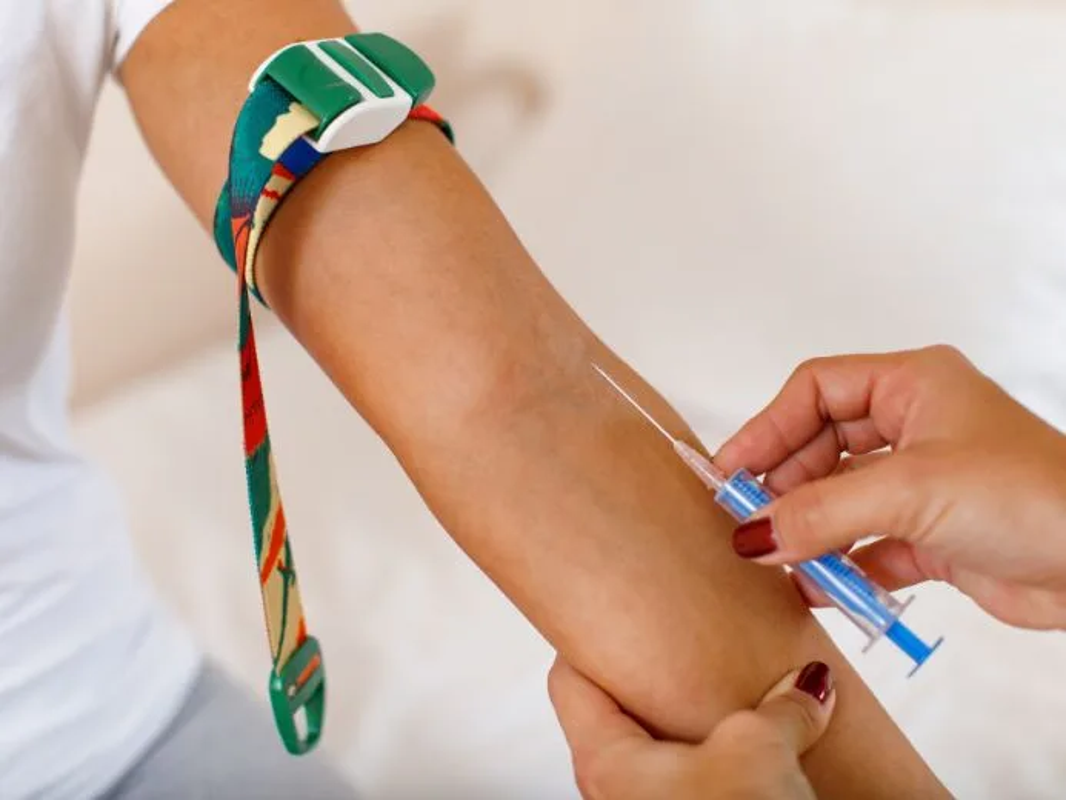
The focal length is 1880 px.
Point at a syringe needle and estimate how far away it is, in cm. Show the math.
Pixel: (634, 403)
Edge pixels: (592, 365), (676, 440)
Size in the image = √((676 - 592)² + (440 - 365)²) = 113 px
Physical size ≈ 3.4 cm
Depth = focal length × physical size / size in the image = 1880 × 3.4 / 113 = 56.6 cm
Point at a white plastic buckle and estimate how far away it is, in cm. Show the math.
Pixel: (357, 116)
Edge pixels: (273, 54), (394, 130)
Size in the image = √((394 - 273)² + (130 - 54)²) = 143 px
Physical size ≈ 4.0 cm
Depth = focal length × physical size / size in the image = 1880 × 4.0 / 143 = 52.6 cm
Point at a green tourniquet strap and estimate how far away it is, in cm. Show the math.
Pixel: (239, 243)
Edge pixels: (288, 748), (300, 46)
Size in the image = √((300 - 288)² + (748 - 46)²) = 702 px
Physical size ≈ 20.0 cm
Depth = focal length × physical size / size in the image = 1880 × 20.0 / 702 = 53.6 cm
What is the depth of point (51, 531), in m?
0.607
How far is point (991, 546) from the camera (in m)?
0.500
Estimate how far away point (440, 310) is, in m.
0.543
